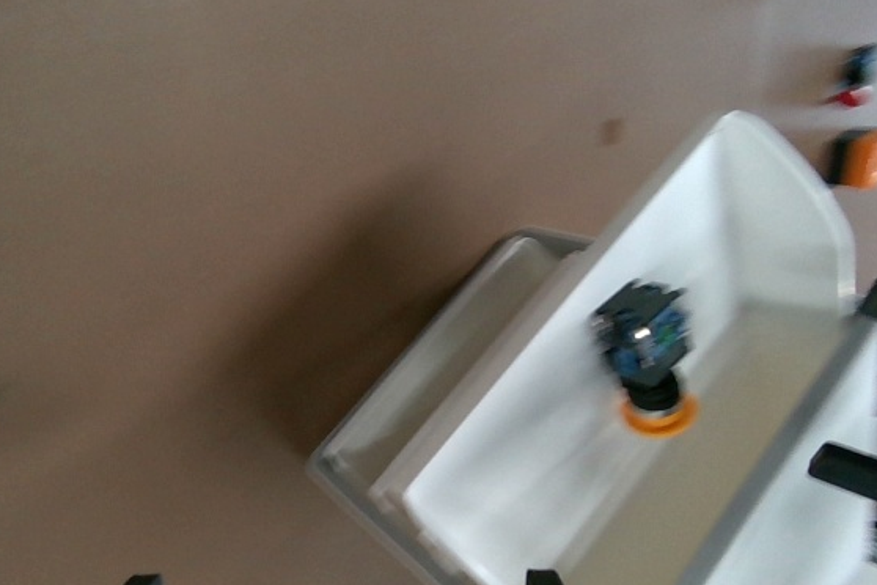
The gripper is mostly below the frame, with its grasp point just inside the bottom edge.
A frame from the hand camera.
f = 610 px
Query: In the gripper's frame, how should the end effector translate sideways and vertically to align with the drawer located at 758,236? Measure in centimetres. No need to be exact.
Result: 24 centimetres to the right; 11 centimetres up
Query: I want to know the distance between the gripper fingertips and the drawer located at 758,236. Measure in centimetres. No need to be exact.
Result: 34 centimetres
